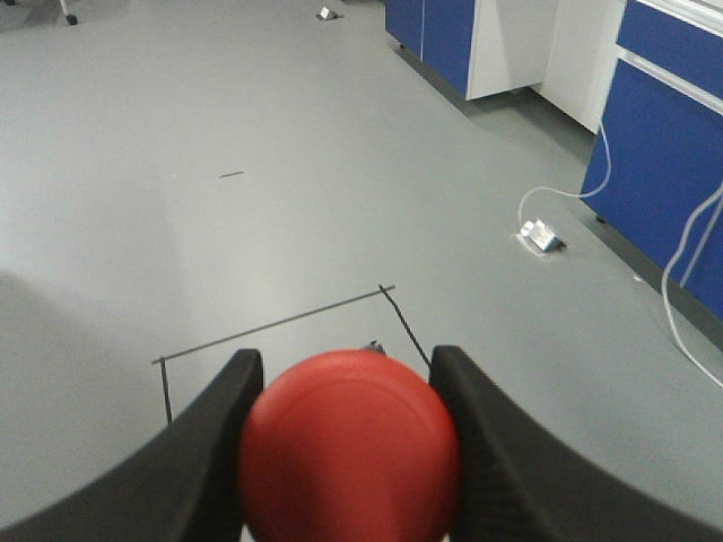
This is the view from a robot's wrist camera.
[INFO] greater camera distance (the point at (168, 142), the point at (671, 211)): The point at (168, 142)
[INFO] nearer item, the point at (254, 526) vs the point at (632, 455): The point at (254, 526)
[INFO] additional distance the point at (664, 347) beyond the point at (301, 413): 1.25 metres
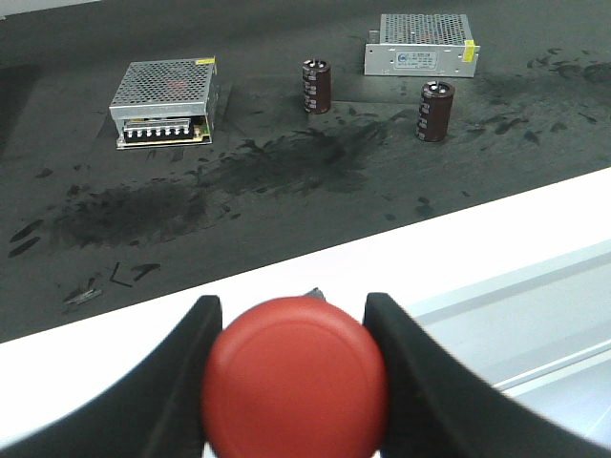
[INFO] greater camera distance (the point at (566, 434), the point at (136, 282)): The point at (136, 282)
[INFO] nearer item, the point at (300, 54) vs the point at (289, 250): The point at (289, 250)
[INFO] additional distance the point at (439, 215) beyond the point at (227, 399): 0.30 metres
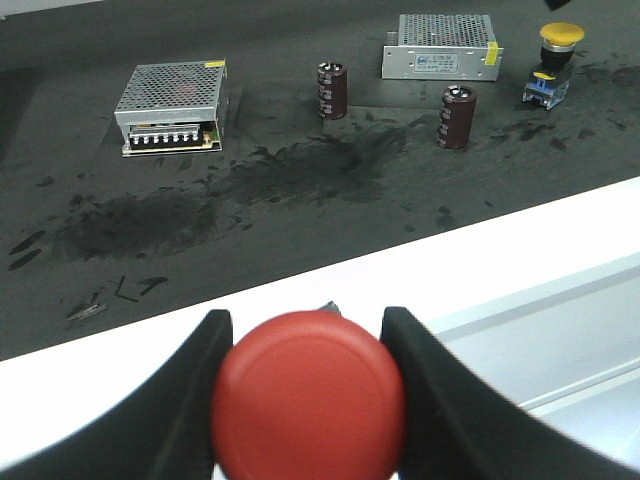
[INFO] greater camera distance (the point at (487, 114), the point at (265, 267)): The point at (487, 114)
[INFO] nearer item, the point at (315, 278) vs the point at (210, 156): The point at (315, 278)
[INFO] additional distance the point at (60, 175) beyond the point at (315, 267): 0.11 metres
